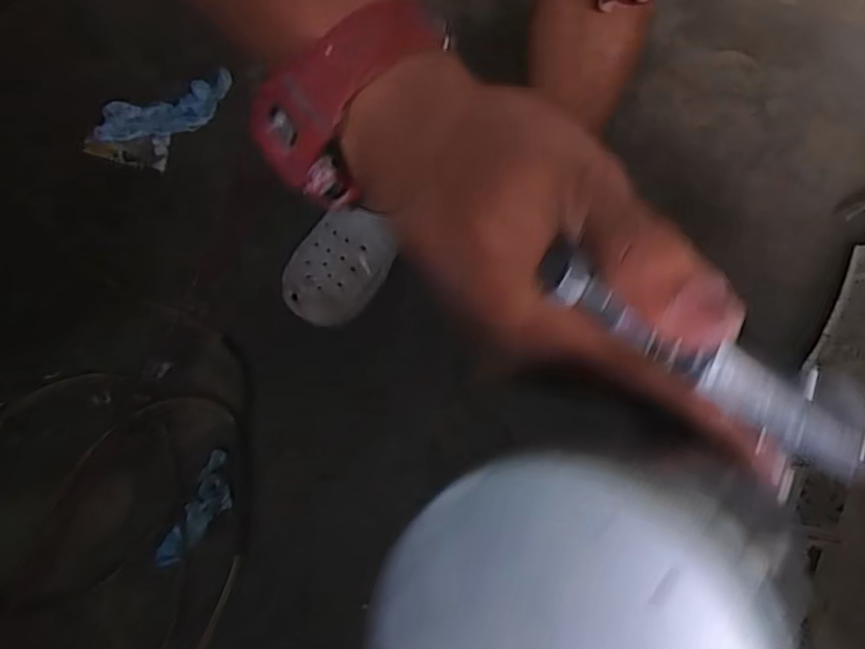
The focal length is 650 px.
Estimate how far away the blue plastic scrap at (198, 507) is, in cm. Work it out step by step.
Edge pixels: (226, 449), (160, 567)
True size ≈ 15.4 cm
Apparent size = √((226 - 160)² + (567 - 449)²) = 135 px
Depth = focal length × true size / apparent size = 650 × 15.4 / 135 = 74.1 cm
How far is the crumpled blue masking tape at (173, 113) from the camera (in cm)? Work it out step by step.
Edge pixels: (93, 132), (229, 90)
True size ≈ 21.6 cm
Apparent size = √((229 - 93)² + (132 - 90)²) = 142 px
Depth = focal length × true size / apparent size = 650 × 21.6 / 142 = 98.9 cm
